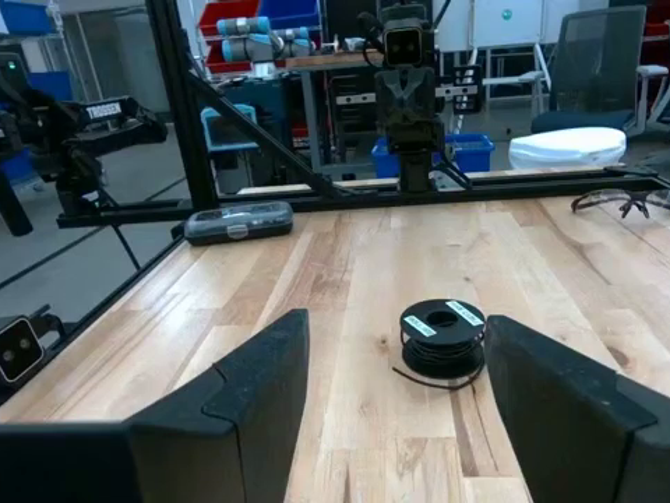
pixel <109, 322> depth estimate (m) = 0.49
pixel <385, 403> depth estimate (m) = 0.33
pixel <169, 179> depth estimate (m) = 4.25
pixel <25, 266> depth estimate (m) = 2.78
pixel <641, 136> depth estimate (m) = 3.27
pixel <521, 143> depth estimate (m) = 1.73
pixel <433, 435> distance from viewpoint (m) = 0.29
